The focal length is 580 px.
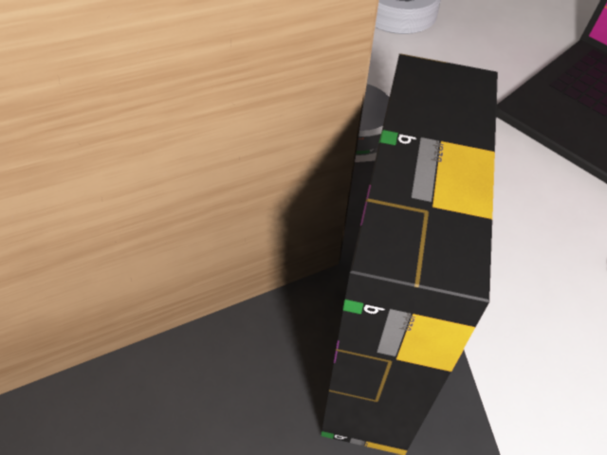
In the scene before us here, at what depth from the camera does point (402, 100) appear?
32.2 centimetres

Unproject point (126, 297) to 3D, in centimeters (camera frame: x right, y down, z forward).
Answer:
(-12.3, 4.8, 40.9)

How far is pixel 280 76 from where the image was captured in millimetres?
321

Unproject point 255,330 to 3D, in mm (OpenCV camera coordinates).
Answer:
(-38, 83, 466)

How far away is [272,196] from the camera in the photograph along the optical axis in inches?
15.64

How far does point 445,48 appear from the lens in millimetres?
723

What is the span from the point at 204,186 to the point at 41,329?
0.493ft

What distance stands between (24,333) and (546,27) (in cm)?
72.1

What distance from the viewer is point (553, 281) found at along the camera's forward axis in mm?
507

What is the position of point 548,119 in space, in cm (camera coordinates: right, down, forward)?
(27.3, -12.0, 62.7)

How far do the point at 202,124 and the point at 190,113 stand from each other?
0.038ft

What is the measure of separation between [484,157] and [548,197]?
0.315m

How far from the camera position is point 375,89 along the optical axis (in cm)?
61.0

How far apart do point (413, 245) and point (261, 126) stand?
0.132 metres

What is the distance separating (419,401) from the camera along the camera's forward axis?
1.091ft

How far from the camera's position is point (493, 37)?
2.442 ft

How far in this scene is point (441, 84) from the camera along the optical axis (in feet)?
1.090

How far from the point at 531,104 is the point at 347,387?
449 mm
